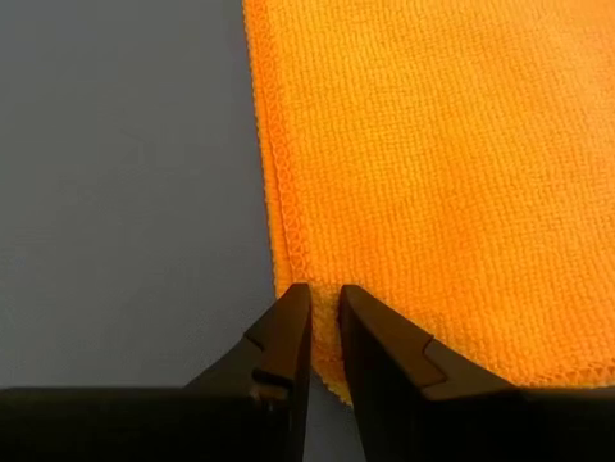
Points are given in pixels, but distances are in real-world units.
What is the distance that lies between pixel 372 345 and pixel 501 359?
0.156 ft

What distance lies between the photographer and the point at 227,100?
12.2 cm

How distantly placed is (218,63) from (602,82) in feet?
0.371

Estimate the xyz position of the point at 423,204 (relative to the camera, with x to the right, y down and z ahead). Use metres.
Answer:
(0.031, -0.007, 0.116)

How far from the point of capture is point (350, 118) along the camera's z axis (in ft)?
0.397

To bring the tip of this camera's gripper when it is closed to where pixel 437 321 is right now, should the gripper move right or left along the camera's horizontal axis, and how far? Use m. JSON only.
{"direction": "right", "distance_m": 0.029}

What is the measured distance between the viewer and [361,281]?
111 mm

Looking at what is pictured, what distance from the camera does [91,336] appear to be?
10.5 cm

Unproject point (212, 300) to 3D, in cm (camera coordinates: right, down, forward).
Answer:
(-2.5, 1.8, 10.8)

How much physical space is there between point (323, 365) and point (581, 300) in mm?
69

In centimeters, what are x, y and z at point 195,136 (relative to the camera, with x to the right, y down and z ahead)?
(-3.3, -2.7, 11.9)

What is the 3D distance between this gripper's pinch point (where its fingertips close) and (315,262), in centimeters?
1.1

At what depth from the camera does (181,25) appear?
127 millimetres

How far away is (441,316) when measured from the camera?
0.109 meters

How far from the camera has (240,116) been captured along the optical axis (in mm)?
121

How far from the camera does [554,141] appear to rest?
120mm

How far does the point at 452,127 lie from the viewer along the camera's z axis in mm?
121

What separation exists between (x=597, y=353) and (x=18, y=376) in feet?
0.484

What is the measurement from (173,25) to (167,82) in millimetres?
21

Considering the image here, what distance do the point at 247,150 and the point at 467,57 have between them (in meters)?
0.071

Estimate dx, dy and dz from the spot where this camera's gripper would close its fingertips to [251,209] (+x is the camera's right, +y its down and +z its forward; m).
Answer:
(-0.020, -0.025, 0.005)
